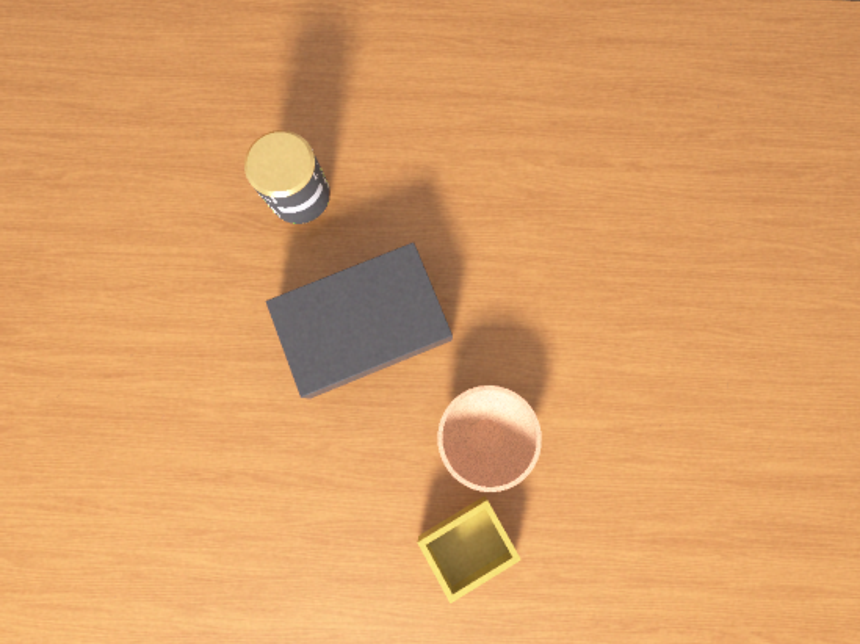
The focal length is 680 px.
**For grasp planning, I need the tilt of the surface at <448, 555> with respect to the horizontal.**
About 1 degree

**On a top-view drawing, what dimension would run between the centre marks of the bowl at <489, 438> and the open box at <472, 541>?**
About 0.116 meters

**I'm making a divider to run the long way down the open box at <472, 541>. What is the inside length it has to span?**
About 0.072 meters

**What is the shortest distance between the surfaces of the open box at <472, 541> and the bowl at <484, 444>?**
About 0.010 meters

